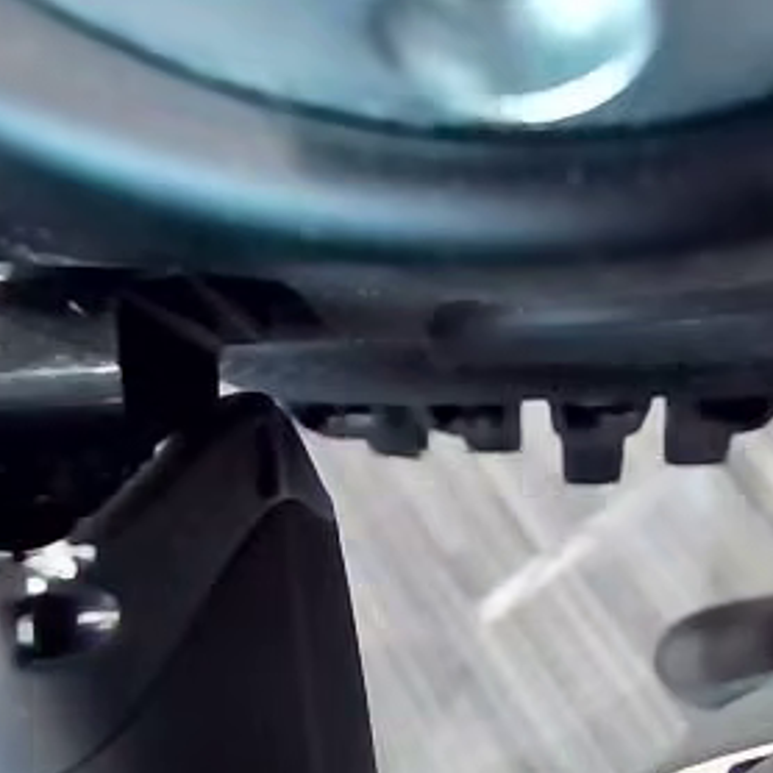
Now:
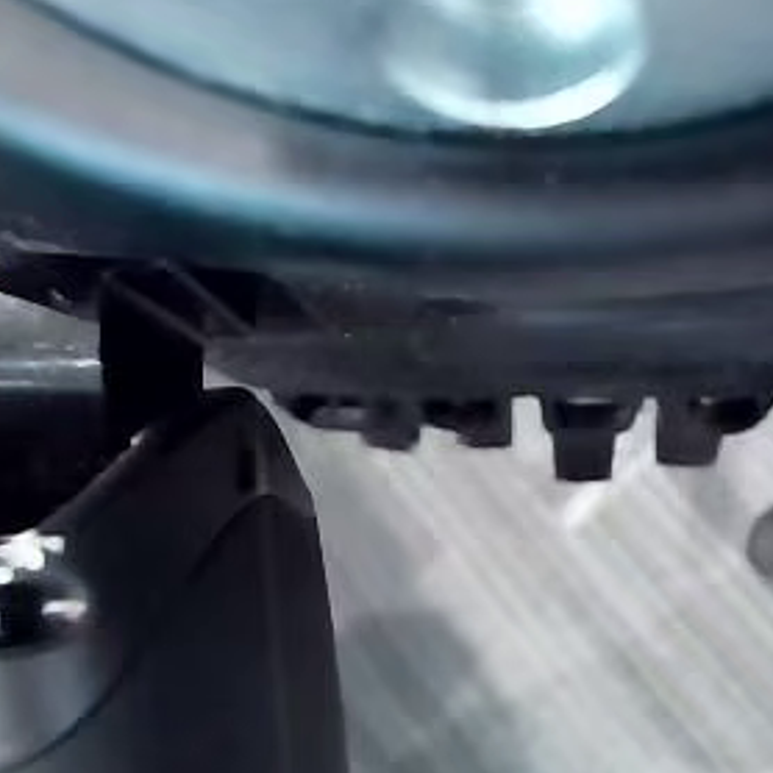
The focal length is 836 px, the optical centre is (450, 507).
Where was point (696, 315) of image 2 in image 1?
on the gripper
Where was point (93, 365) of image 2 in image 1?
moved
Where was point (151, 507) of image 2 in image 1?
on the gripper
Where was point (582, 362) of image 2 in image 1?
on the gripper
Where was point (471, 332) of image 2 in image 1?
on the gripper
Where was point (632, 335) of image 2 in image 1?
on the gripper
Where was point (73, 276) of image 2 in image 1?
on the gripper
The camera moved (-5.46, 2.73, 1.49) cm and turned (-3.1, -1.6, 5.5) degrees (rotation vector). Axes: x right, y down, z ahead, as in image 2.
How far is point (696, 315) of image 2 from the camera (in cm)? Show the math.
In image 1: it moves with the camera, so can't triangulate
Estimated depth: about 6.4 cm
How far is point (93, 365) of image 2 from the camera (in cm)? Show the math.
In image 1: it moved, so can't triangulate
Estimated depth: about 5.8 cm
